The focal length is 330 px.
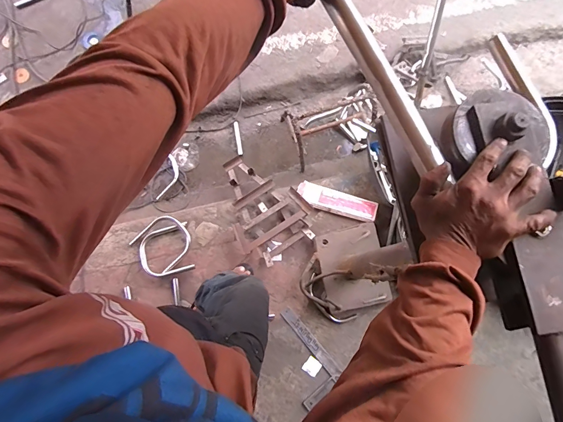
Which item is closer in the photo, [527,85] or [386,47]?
[527,85]

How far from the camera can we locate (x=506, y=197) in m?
0.382

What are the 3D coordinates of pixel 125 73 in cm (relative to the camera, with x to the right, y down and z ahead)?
(-11.0, -9.7, 23.5)

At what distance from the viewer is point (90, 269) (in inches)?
52.86

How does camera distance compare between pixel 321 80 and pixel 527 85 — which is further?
pixel 321 80

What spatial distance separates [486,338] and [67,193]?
1.580 meters

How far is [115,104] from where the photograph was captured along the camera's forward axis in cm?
22.3

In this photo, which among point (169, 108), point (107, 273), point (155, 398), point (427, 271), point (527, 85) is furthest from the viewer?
point (107, 273)

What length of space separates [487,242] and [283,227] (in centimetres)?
98.9

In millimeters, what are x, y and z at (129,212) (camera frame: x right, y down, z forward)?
(-699, 9, 1530)

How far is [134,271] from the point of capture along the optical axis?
1357 millimetres

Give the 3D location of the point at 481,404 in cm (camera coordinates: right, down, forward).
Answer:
(81.3, 78.6, 135.3)

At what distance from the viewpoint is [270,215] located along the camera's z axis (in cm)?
137.4

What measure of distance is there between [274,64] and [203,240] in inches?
35.77

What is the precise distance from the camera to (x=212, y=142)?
1.607m

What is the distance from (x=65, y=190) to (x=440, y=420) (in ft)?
5.637

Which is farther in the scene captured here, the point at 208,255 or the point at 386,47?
the point at 386,47

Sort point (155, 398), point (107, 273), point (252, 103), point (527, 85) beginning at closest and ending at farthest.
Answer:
point (155, 398) < point (527, 85) < point (107, 273) < point (252, 103)

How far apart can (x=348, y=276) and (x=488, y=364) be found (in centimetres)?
70.5

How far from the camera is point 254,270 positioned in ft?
4.468

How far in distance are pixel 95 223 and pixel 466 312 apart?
1.203 ft

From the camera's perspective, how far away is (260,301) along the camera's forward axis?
83.3 cm

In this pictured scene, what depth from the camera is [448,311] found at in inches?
13.65
